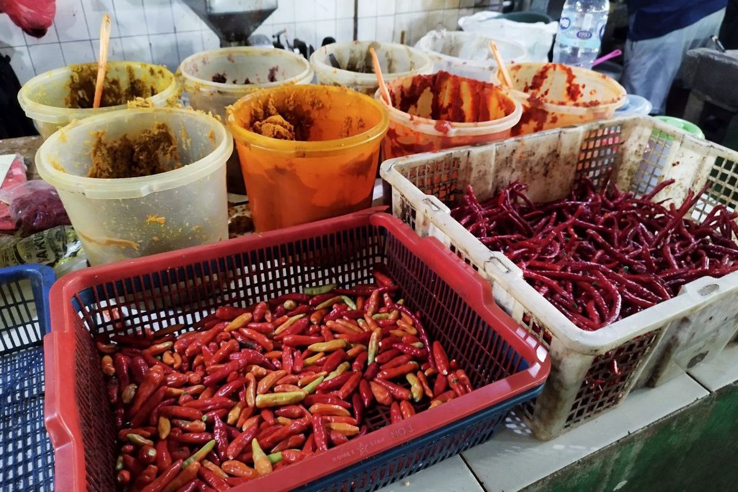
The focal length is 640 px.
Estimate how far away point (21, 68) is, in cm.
133.7
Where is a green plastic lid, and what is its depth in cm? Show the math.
Location: (682, 125)
Edge pixels: (654, 117), (704, 134)
Apparent span = √((704 - 654)² + (134 - 117)²) = 53 px
Real span ≈ 9.7 cm
Depth = focal length · real span / apparent span = 640 · 9.7 / 53 = 117.1 cm
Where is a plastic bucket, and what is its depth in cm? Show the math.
Location: (144, 196)
Edge pixels: (38, 173), (224, 186)
Apparent span = √((224 - 38)² + (186 - 173)²) = 186 px
Real span ≈ 23.3 cm
Depth = focal length · real span / apparent span = 640 · 23.3 / 186 = 80.2 cm
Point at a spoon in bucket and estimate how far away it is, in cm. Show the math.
Location: (102, 59)
Edge pixels: (96, 107), (107, 14)
Apparent span = √((107 - 96)² + (107 - 14)²) = 94 px
Real span ≈ 13.2 cm
Depth = focal length · real span / apparent span = 640 · 13.2 / 94 = 89.9 cm
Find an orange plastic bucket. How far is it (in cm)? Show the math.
Location: (311, 155)
Edge pixels: (245, 181), (385, 115)
Apparent span = √((385 - 245)² + (181 - 115)²) = 155 px
Real span ≈ 21.3 cm
Depth = focal length · real span / apparent span = 640 · 21.3 / 155 = 87.9 cm
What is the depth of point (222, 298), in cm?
83.0
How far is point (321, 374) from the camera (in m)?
0.753
